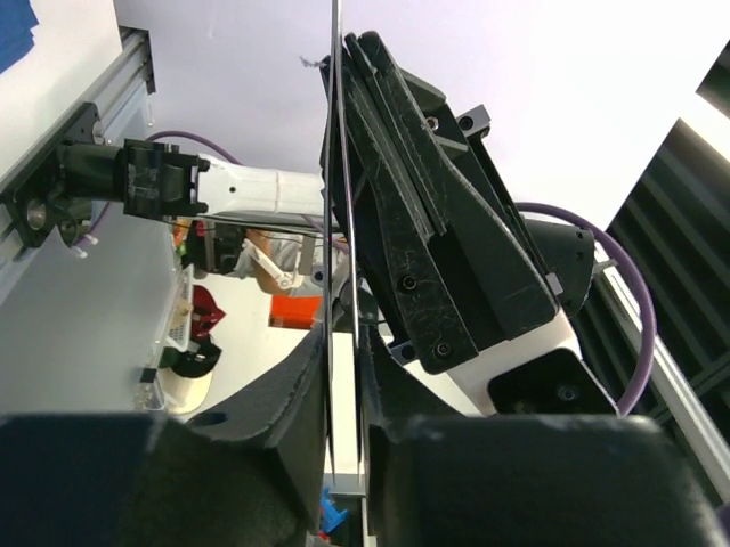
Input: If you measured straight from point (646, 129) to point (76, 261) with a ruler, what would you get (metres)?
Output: 0.960 meters.
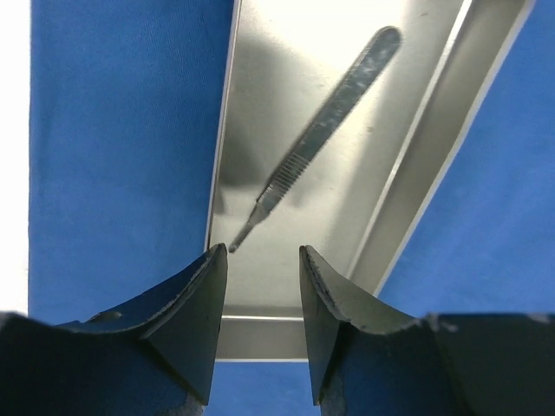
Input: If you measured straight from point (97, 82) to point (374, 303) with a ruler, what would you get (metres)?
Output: 0.121 meters.
